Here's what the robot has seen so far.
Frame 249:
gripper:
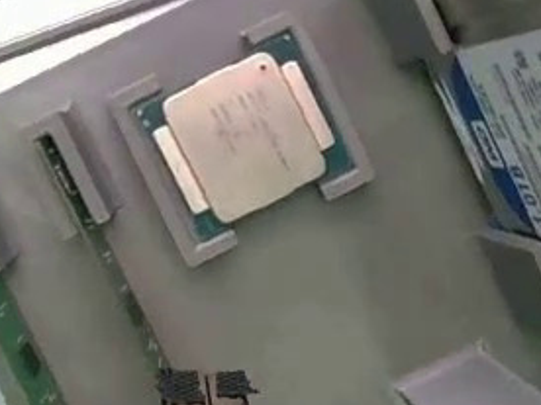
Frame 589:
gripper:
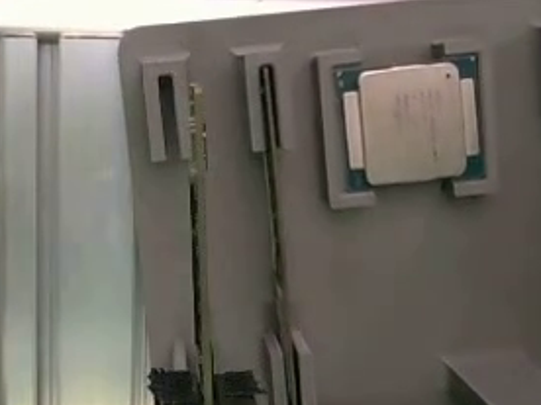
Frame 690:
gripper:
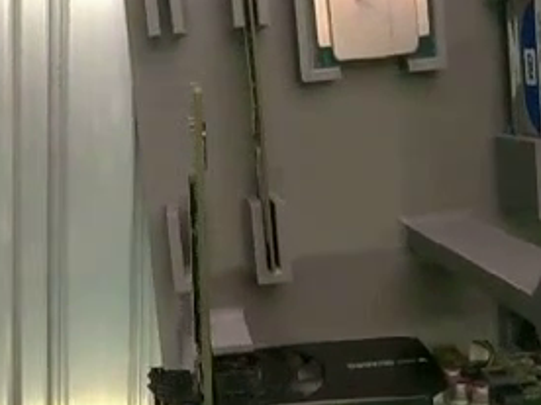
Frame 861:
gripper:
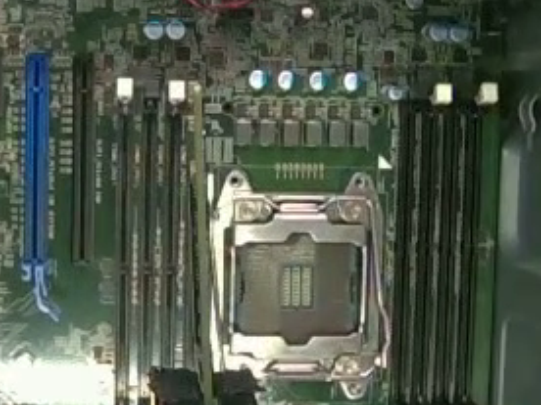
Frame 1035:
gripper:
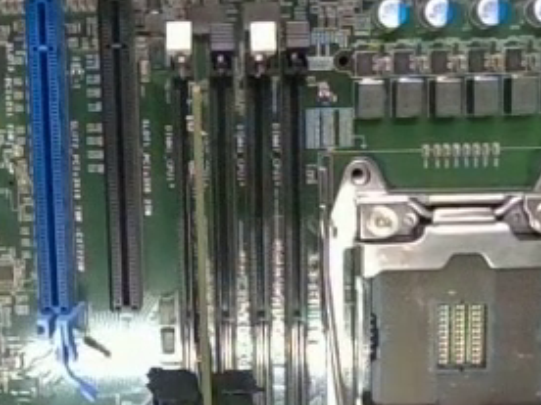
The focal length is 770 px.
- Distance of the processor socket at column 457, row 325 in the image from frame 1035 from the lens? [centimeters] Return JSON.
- {"result_cm": 23.3}
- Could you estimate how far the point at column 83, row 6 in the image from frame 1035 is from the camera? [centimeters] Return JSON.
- {"result_cm": 21.3}
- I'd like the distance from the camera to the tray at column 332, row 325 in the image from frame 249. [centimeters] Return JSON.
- {"result_cm": 25.9}
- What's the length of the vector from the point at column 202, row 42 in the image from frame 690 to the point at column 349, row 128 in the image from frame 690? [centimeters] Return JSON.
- {"result_cm": 7.7}
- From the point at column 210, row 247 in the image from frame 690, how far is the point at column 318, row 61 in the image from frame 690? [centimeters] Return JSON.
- {"result_cm": 9.6}
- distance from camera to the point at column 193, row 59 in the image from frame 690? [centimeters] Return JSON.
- {"result_cm": 34.0}
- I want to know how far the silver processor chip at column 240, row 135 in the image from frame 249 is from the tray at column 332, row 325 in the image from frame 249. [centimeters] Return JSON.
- {"result_cm": 7.1}
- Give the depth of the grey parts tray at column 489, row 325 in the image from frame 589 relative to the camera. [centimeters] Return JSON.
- {"result_cm": 32.3}
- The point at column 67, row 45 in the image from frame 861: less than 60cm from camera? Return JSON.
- {"result": true}
